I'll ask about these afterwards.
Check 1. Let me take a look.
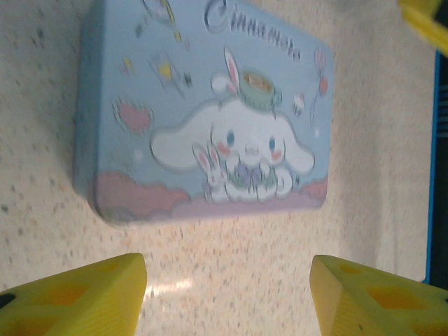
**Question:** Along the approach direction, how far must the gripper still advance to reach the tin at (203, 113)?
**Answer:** 3.0 inches

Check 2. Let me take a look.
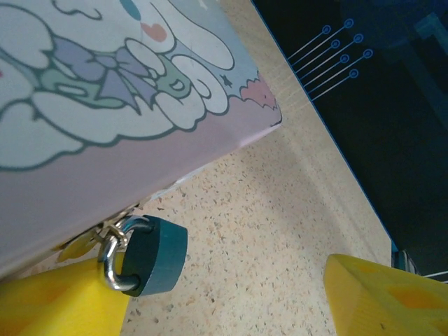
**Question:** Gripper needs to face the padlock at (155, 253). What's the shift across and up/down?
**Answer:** 0.9 inches left, then 0.5 inches up

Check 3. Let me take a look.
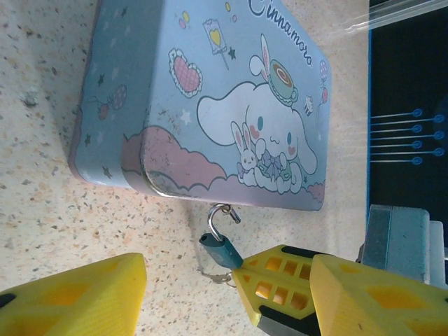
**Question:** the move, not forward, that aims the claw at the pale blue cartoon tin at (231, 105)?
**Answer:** 0.0 inches right, then 1.5 inches up

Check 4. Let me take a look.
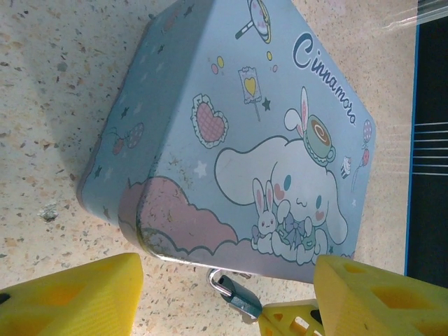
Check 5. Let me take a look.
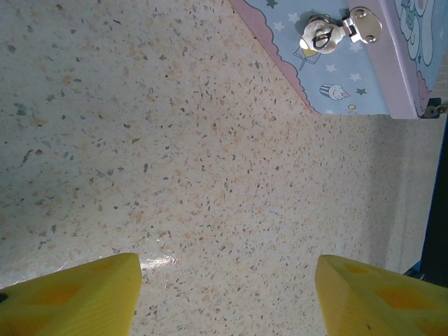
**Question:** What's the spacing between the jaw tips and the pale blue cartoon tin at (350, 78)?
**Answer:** 5.4 inches

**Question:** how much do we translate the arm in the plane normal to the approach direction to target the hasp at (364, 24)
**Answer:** 2.5 inches right, then 3.0 inches up

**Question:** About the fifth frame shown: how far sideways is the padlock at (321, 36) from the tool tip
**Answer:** 1.9 inches right

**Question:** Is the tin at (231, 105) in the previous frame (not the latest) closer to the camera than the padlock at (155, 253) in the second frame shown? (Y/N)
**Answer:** N

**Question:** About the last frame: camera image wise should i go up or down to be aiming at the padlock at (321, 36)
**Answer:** up

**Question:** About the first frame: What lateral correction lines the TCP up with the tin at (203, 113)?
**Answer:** 0.5 inches left

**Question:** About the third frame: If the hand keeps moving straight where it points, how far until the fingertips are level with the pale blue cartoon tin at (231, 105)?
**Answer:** 2.6 inches

